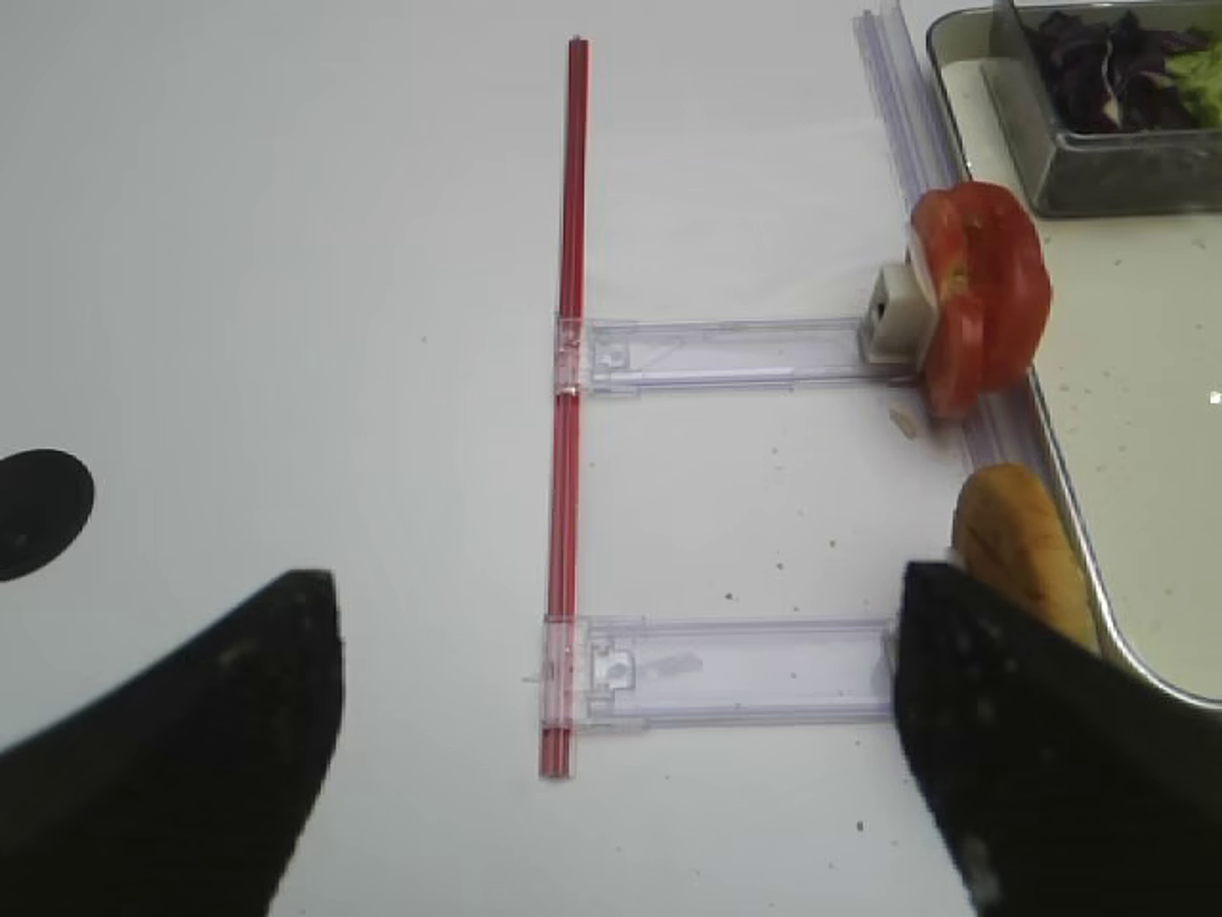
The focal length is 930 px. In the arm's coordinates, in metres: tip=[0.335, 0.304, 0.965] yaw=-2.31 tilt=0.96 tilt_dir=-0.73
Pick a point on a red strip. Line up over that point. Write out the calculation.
Red strip: pixel (566, 421)
Going straight down, the gripper lands at: (624, 872)
Gap right in the picture ≈ -0.022 m
Gap up in the picture ≈ 0.171 m
Picture right, in the arm's axes = (cos(yaw), sin(yaw)) = (cos(-2.31), sin(-2.31)) = (-0.674, -0.739)
Picture up, in the arm's axes = (-sin(yaw), cos(yaw)) = (0.739, -0.674)
Move = gap right × picture right + gap up × picture up = -0.022 × (-0.674, -0.739) + 0.171 × (0.739, -0.674) = (0.141, -0.099) m
New position = tip + move = (0.335, 0.304) + (0.141, -0.099) = (0.476, 0.205) m
Distance to move = √(0.141² + (-0.099)²) = 0.172 m
Lined up to begin with (within 0.02 m)? 0.172 ≥ 0.02, so no
